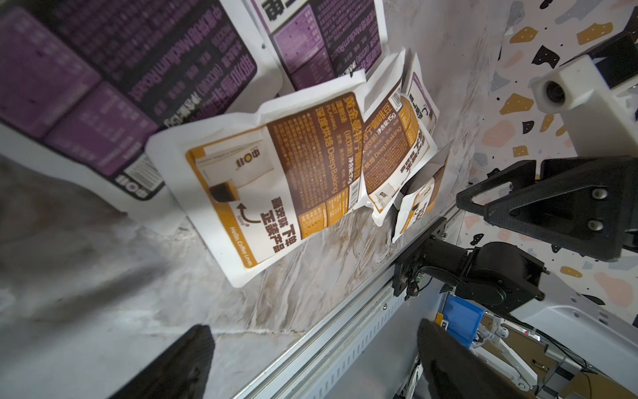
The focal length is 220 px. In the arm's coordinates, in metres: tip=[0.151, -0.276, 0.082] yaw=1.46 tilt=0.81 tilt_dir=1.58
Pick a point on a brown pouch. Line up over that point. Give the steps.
Brown pouch: pixel (287, 179)
Where the gripper would land: (236, 264)
Offset right in the picture ≈ 0.025 m
Offset up in the picture ≈ 0.050 m
Picture right, in the arm's axes = (cos(yaw), sin(yaw)) = (cos(1.46), sin(1.46)) = (0.111, 0.994)
Picture up, in the arm's axes = (-sin(yaw), cos(yaw)) = (-0.994, 0.111)
Move = offset right × picture right + offset up × picture up = 0.025 × (0.111, 0.994) + 0.050 × (-0.994, 0.111) = (-0.047, 0.030) m
Goal = tip + move = (0.151, -0.276) + (-0.047, 0.030) = (0.104, -0.246) m
Distance to move = √((-0.047)² + 0.030²) = 0.056 m
Already lined up (within 0.02 m)? 0.056 ≥ 0.02, so no
